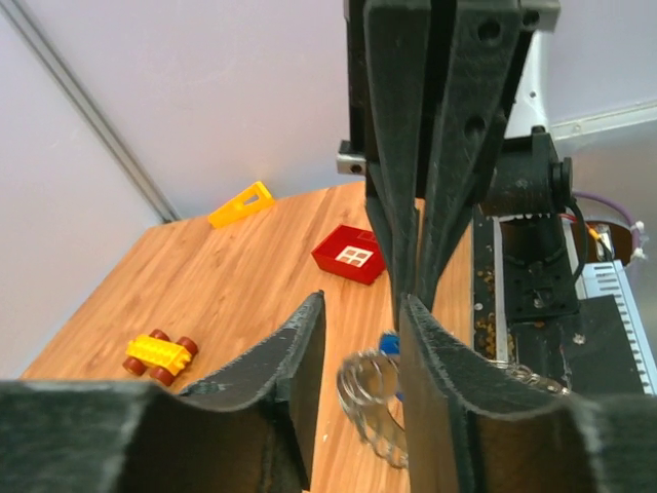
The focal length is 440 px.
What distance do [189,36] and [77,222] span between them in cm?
39.9

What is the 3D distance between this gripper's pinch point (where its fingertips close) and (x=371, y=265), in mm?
412

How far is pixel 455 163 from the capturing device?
0.162 m

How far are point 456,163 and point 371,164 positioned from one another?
0.050 meters

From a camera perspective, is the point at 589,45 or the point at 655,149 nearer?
the point at 655,149

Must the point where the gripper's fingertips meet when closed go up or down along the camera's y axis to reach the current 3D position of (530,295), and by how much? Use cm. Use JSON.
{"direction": "down", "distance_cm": 3.1}

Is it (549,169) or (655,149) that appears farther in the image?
(655,149)

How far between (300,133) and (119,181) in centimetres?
41.2

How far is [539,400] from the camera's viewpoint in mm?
64

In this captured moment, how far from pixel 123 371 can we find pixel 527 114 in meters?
0.596

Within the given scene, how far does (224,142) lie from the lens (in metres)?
0.887

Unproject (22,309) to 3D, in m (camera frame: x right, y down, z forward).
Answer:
(-0.495, 0.103, 0.758)

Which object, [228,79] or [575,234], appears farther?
[228,79]

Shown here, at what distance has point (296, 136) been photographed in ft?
2.739

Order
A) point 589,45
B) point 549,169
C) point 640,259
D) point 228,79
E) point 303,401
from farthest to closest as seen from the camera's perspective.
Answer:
point 228,79, point 589,45, point 640,259, point 549,169, point 303,401

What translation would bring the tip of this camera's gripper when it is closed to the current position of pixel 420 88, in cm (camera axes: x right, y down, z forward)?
(2.1, -7.5, 0.8)

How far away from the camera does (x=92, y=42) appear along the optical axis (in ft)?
2.694

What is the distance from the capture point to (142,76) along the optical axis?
840 mm

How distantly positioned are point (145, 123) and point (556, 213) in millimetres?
792

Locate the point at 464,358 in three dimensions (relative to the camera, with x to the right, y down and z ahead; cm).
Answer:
(2.8, 2.3, 8.9)

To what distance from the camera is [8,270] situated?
0.751 meters

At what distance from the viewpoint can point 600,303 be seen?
1.322ft

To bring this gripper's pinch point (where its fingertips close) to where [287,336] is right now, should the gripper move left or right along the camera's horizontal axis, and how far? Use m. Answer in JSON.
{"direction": "left", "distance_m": 0.021}

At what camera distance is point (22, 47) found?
2.692ft

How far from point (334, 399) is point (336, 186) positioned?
0.512 meters

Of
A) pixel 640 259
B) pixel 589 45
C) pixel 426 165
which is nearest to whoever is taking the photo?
pixel 426 165

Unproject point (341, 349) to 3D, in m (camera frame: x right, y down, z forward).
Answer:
(0.015, 0.116, 0.500)
